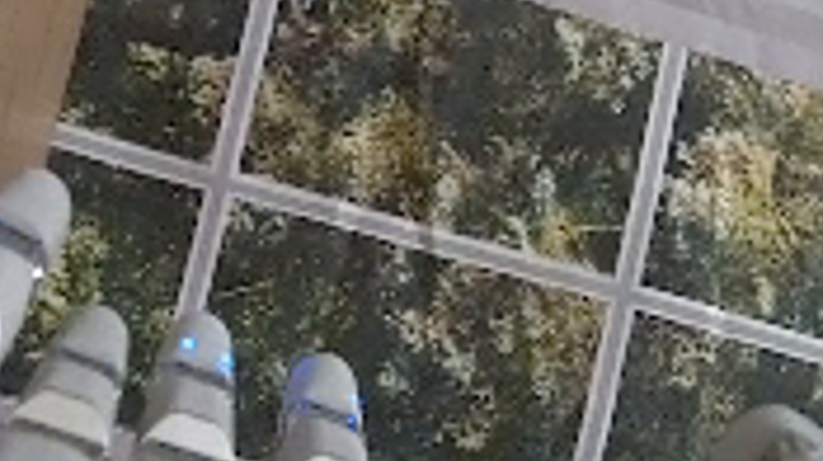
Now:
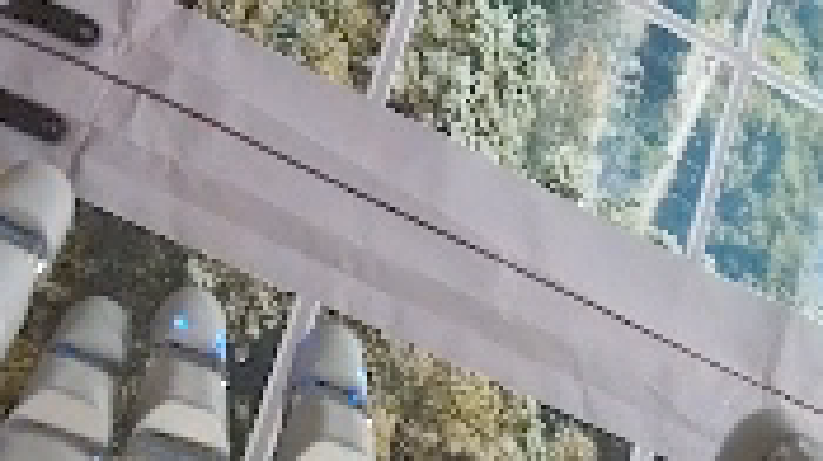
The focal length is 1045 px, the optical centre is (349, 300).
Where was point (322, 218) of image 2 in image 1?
out of view
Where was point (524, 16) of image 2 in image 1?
out of view
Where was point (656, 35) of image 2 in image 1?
out of view
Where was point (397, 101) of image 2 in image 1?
out of view
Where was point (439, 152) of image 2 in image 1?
out of view
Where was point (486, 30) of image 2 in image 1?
out of view
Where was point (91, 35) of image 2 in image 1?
out of view
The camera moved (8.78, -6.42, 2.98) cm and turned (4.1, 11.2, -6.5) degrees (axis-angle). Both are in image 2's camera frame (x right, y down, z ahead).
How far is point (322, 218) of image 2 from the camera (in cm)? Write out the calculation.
In image 1: out of view, so can't triangulate
Depth ≈ 52.0 cm
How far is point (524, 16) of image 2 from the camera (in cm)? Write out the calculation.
In image 1: out of view, so can't triangulate
Depth ≈ 56.8 cm
